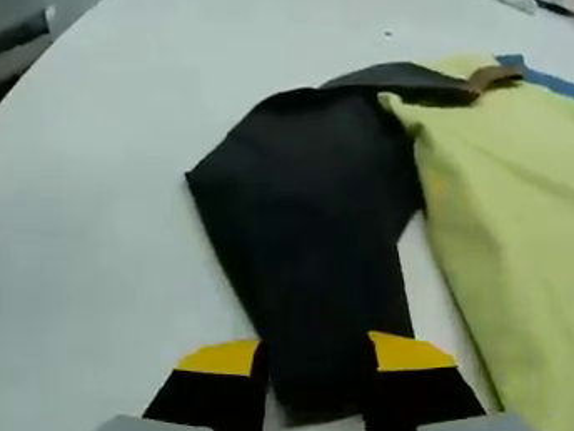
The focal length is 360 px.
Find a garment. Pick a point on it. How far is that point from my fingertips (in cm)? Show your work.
Where the fingertips would meet: at (308, 316), depth ≈ 12.4 cm
Garment: at (309, 192), depth ≈ 17.9 cm
Ahead = object depth − fingertip depth = 17.9 − 12.4 = 5.5 cm
Right of the fingertips ≈ 0.0 cm
Down from the fingertips ≈ -4.4 cm
Distance = √(ahead² + right² + down²) = √(5.5² + 0.0² + (-4.4)²) = 7.0 cm
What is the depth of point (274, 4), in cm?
53.8
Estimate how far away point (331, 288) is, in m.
0.141
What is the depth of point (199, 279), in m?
0.147
